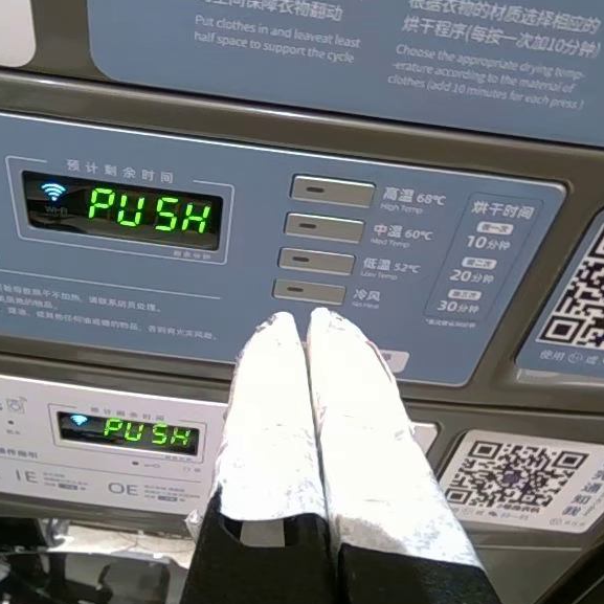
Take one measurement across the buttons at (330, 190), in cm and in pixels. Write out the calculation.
True span ≈ 2.7 cm
Endpoints: (292, 186), (373, 196)
Span in the image = sqrt((373 - 292)^2 + (196 - 186)^2) = 82 px
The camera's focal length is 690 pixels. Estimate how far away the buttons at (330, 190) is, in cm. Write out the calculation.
Depth = focal length * true span / span in the image = 690 * 2.7 / 82 = 22.7 cm
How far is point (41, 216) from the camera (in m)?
0.242
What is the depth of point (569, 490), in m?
0.371
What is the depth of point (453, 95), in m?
0.203
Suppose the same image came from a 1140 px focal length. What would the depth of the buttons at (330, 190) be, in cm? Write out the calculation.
Depth = focal length * true span / span in the image = 1140 * 2.7 / 82 = 37.5 cm
